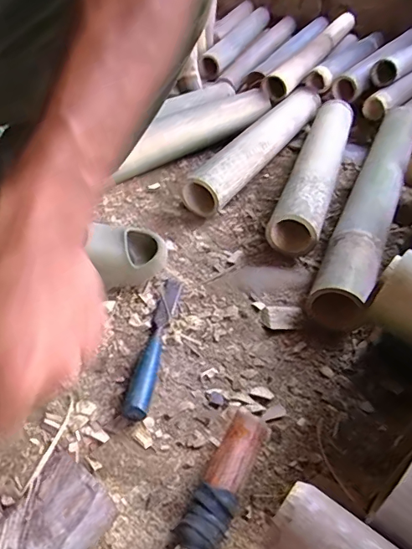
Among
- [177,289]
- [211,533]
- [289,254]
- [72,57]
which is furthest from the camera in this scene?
[289,254]

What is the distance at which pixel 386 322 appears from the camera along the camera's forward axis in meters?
0.468

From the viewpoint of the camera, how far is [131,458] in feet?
1.525

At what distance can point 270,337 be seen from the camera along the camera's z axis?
60.4 cm

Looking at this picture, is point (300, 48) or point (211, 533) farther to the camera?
point (300, 48)

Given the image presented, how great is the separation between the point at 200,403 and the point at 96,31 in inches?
15.62

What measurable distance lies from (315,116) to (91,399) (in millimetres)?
787

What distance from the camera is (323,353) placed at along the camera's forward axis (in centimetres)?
59.1

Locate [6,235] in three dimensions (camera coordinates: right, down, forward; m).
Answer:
(-0.101, -0.020, 0.237)

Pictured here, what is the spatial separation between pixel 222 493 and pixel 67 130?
12.86 inches

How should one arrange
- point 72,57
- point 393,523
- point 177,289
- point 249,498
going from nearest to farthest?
point 72,57 < point 393,523 < point 249,498 < point 177,289

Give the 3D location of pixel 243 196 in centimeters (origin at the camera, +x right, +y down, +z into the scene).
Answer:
(6.8, -14.3, 85.7)

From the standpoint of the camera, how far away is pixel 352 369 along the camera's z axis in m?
0.576

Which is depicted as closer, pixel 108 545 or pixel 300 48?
pixel 108 545

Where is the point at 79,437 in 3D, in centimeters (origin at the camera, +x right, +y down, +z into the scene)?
(-12.8, 16.4, 47.4)

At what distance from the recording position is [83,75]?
0.804ft

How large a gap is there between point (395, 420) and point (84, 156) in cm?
44.7

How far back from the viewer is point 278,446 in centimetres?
50.1

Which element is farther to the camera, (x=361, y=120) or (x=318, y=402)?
(x=361, y=120)

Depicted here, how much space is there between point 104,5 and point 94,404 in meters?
0.389

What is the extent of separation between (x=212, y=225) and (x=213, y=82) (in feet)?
1.702

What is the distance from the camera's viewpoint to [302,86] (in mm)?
1042

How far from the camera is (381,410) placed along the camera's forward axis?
1.750 feet
